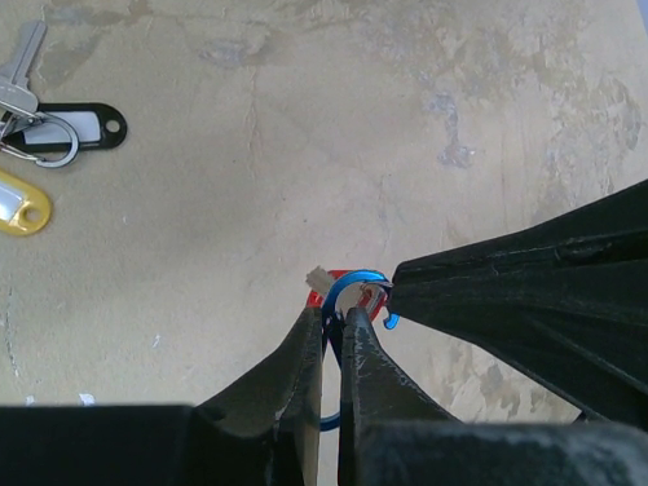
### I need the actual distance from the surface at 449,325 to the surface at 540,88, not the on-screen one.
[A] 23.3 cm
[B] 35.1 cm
B

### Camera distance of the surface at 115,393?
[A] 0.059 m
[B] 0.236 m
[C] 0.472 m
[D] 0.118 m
B

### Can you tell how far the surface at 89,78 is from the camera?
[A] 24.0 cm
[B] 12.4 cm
A

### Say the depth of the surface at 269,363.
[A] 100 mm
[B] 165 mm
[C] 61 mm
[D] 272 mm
A

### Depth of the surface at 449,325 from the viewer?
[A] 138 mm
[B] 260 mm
A

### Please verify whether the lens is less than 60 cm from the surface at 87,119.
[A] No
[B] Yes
B

